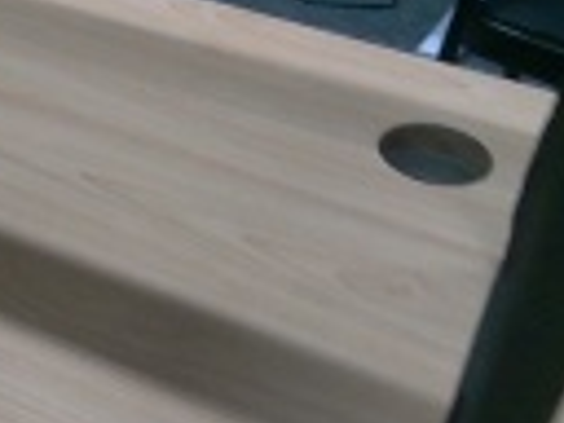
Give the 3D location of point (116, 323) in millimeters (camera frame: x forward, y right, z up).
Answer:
(310, -54, -37)

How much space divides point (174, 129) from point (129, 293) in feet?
0.339

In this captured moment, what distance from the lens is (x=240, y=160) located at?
15.46 inches

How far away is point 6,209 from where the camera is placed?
34.9 cm

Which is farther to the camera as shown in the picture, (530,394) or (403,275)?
(403,275)

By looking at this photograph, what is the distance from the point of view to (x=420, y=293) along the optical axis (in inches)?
13.48

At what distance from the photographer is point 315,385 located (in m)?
0.301

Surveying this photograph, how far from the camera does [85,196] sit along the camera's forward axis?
0.360m

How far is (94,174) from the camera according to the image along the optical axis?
37.3 cm

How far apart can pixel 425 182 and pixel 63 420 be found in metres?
0.183

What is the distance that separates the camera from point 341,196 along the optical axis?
1.250ft

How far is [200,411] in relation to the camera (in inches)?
11.22

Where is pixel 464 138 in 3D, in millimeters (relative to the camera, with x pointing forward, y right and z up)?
(426, 74, 30)

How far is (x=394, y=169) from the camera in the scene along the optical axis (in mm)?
400

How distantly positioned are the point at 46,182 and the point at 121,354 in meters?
0.096

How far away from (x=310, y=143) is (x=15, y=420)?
0.611 feet

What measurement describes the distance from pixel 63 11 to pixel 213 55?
8.5 centimetres

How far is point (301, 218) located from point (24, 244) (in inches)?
4.10

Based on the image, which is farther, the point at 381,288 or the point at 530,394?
the point at 381,288

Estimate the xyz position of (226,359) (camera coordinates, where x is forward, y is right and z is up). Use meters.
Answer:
(0.304, -0.018, -0.047)
